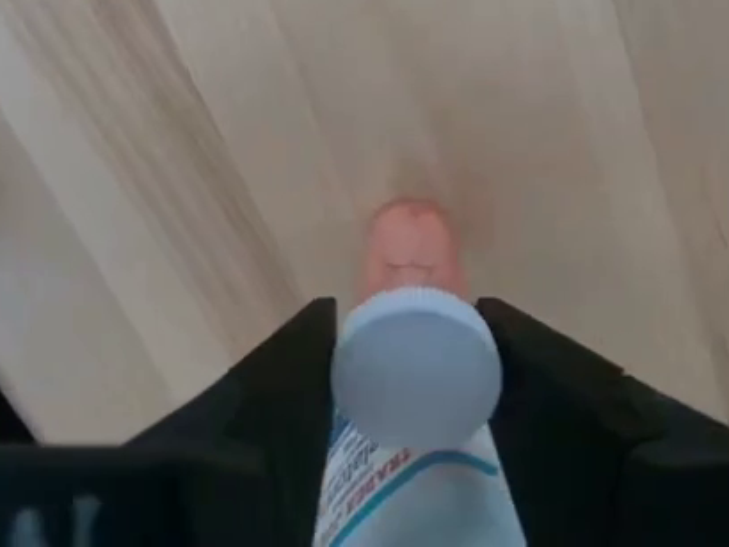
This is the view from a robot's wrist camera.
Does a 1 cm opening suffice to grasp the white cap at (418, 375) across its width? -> no
